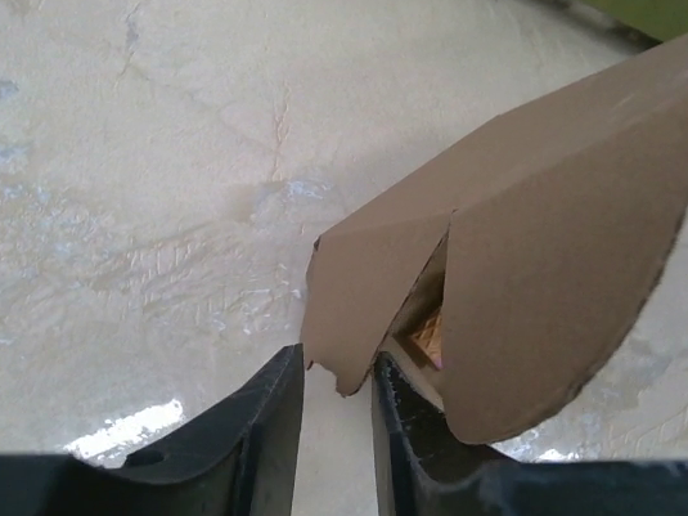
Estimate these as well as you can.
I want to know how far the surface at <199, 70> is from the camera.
28.5 cm.
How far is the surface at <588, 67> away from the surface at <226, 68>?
22.6 cm.
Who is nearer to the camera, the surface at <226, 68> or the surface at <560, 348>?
The surface at <560, 348>.
